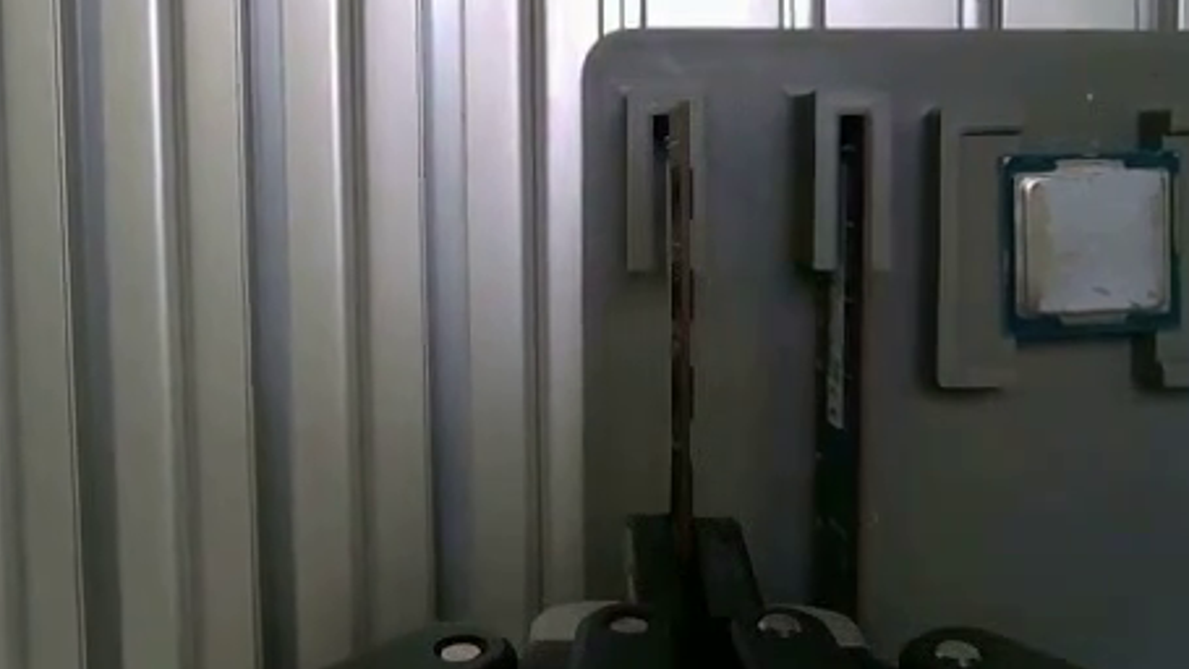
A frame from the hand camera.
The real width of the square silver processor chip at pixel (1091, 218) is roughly 3.2 centimeters.
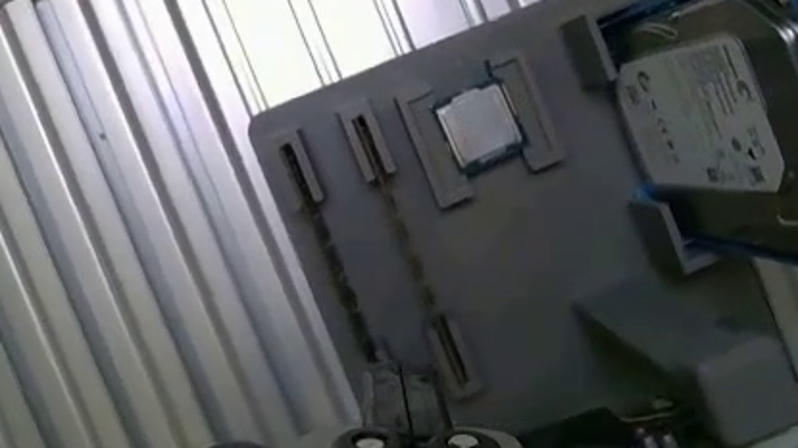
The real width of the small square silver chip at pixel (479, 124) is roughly 3.3 centimeters.
